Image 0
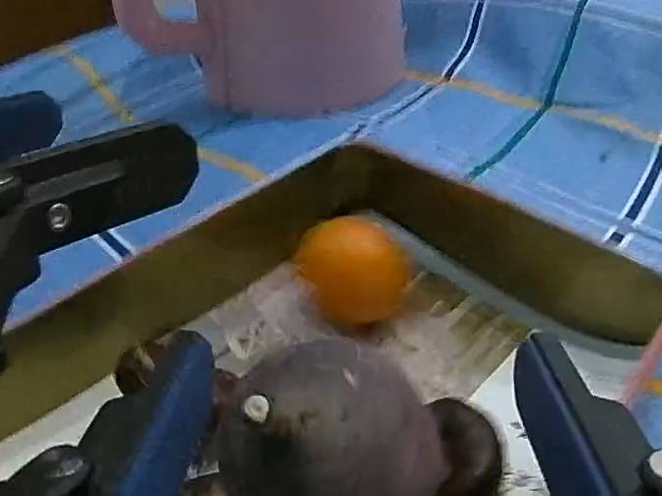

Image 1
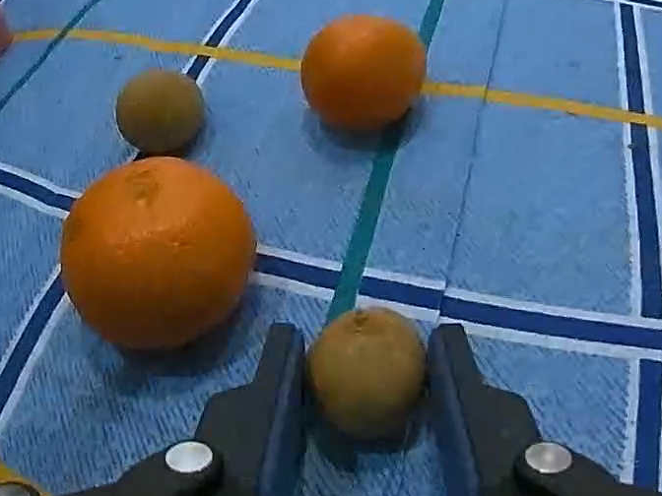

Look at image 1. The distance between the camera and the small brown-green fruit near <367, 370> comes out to 11.1cm.
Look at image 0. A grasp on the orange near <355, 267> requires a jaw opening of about 3.7cm.
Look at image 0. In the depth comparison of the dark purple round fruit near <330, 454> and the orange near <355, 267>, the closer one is the dark purple round fruit.
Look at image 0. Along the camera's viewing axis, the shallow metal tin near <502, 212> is 20.9cm out.
